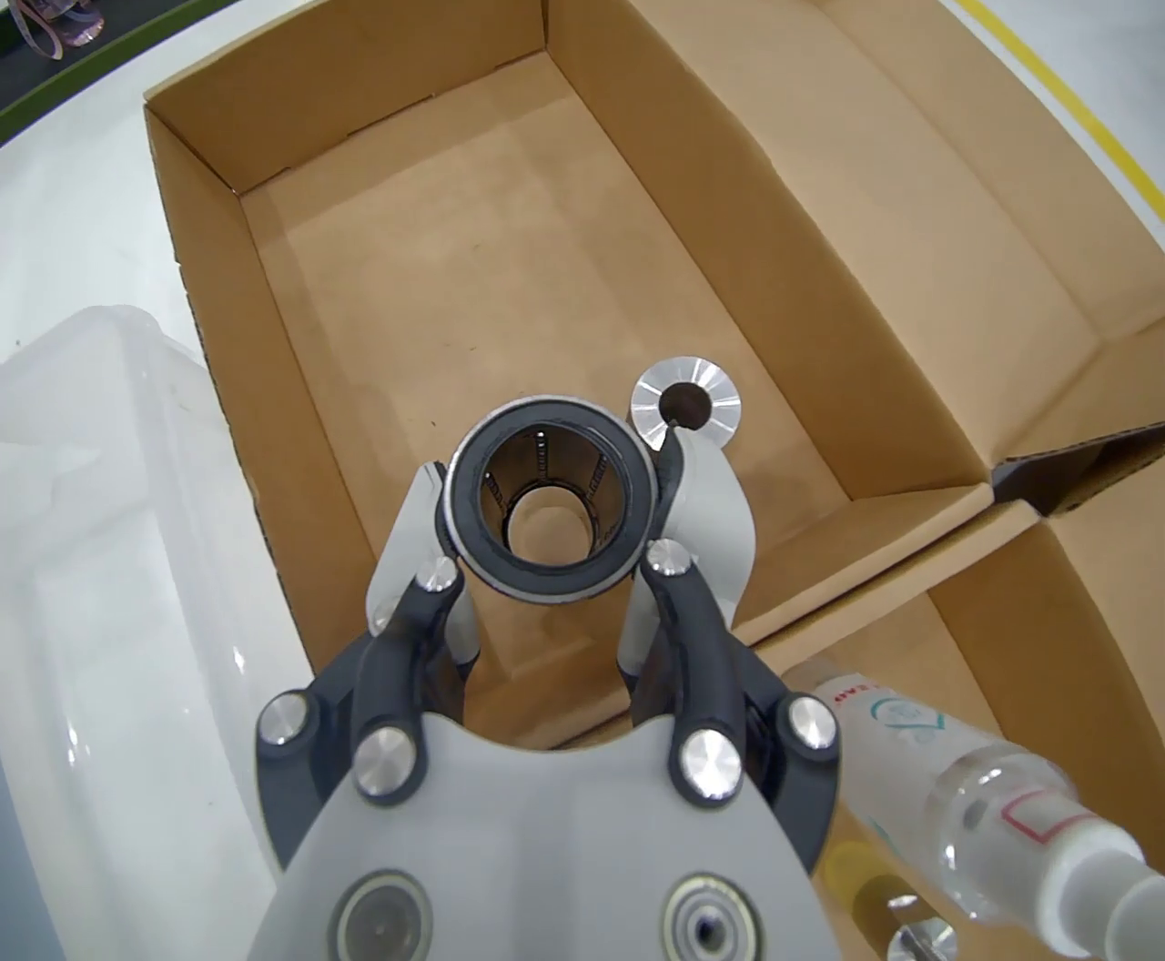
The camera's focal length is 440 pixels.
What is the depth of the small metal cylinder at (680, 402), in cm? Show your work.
Physical size ≈ 3.9 cm
Endpoints: (630, 405), (740, 399)
Size in the image = √((740 − 630)² + (405 − 399)²) = 110 px
Depth = focal length × physical size / size in the image = 440 × 3.9 / 110 = 15.6 cm
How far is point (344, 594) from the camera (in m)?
0.16
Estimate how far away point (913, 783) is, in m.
0.10
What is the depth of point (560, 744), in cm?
12.2
